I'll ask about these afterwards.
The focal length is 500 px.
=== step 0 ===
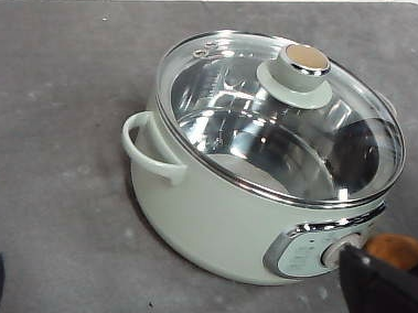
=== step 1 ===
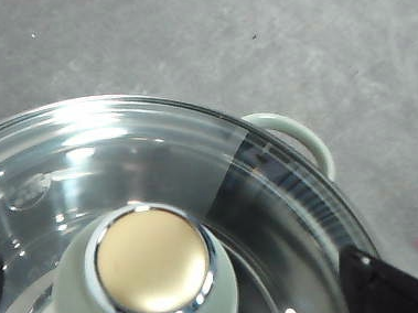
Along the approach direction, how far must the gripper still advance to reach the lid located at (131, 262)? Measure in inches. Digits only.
1.4
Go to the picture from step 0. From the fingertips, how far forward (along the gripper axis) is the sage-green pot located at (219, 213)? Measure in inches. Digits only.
9.8
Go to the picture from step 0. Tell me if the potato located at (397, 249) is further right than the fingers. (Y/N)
Y
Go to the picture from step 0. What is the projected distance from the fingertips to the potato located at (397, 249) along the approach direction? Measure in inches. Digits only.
12.7
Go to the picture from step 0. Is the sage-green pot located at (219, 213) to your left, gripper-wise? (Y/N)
N
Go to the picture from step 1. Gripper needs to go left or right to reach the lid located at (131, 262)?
left
